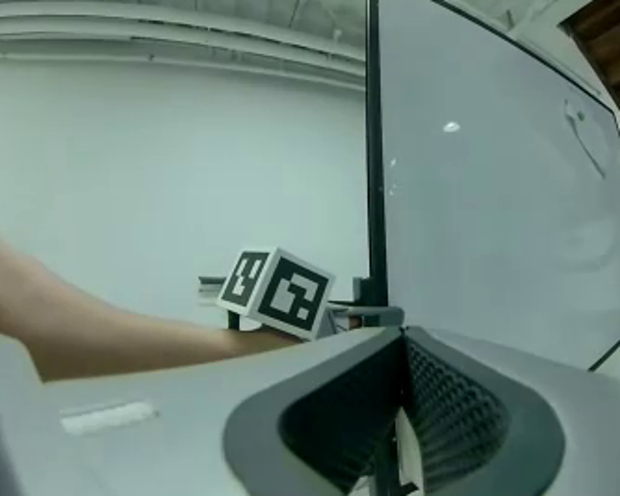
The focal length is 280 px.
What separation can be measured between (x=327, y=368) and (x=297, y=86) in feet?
7.77

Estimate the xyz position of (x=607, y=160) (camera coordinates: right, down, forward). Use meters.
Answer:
(0.969, -0.254, 0.552)

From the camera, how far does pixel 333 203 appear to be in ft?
6.69

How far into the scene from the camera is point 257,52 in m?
1.72

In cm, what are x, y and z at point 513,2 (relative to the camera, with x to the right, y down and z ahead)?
(127.0, -166.0, 109.0)

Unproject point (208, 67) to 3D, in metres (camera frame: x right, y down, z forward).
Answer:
(-0.850, -1.302, 1.921)

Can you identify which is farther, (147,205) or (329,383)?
(147,205)

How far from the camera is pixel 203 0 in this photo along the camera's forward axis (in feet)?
5.10

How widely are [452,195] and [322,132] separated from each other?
1872 millimetres

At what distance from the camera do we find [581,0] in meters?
0.72

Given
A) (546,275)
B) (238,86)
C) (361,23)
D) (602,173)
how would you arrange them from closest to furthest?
(546,275) < (602,173) < (361,23) < (238,86)

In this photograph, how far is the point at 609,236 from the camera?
0.51 metres

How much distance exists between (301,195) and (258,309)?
1803 mm

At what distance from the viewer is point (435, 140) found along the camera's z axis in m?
0.38

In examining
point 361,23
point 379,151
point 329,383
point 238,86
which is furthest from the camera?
point 238,86

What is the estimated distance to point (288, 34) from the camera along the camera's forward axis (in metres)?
1.64

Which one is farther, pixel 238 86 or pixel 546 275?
pixel 238 86

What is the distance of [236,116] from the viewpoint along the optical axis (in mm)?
1951

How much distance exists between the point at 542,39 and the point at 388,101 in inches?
82.87

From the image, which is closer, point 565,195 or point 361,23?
point 565,195

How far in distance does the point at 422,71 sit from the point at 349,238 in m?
1.68

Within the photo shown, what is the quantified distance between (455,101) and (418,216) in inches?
9.27

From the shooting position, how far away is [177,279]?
1794 mm
